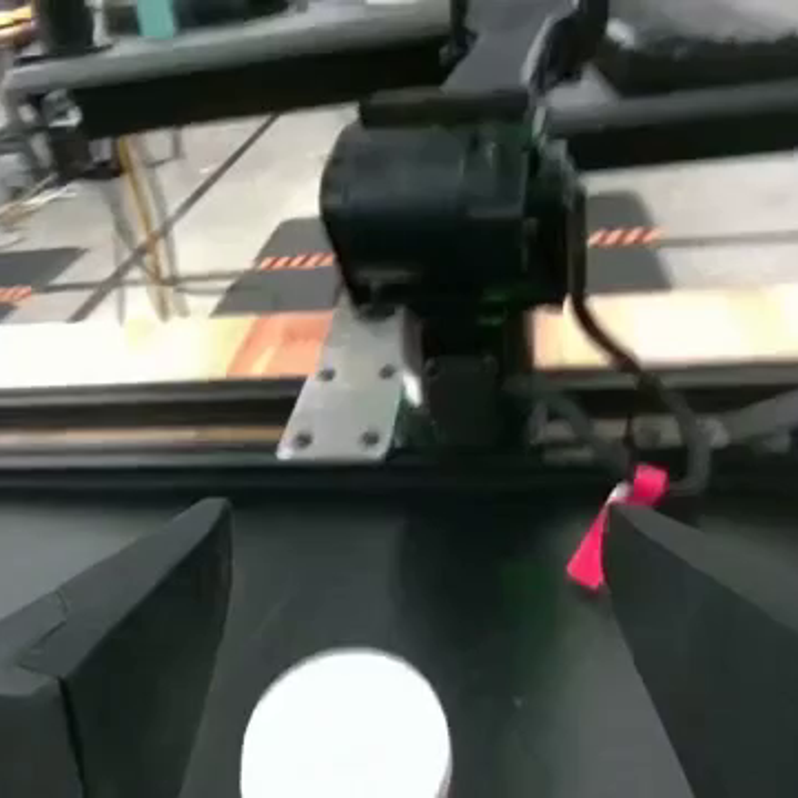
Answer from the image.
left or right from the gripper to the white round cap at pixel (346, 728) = left
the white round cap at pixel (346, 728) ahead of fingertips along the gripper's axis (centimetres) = 2.5
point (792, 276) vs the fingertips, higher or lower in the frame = higher
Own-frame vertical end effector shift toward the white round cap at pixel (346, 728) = down
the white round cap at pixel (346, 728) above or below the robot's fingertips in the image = below
